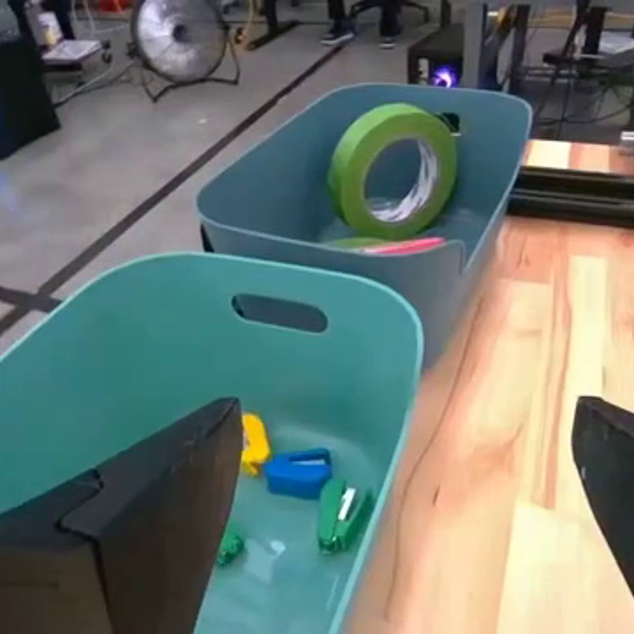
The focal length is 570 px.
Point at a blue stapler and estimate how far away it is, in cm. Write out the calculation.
Position in the image: (298, 469)
Opposite edges: (265, 474), (330, 474)
Span in the image = 330 − 265 = 65 px
Real span ≈ 3.8 cm
Depth = focal length × real span / span in the image = 570 × 3.8 / 65 = 33.3 cm
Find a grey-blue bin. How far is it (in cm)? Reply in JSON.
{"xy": [268, 208], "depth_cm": 45.6}
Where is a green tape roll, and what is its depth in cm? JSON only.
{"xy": [393, 124], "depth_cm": 46.6}
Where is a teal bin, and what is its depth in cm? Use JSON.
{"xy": [147, 349], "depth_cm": 34.2}
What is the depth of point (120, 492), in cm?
6.7
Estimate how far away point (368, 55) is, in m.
3.70
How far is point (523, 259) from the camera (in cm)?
50.4
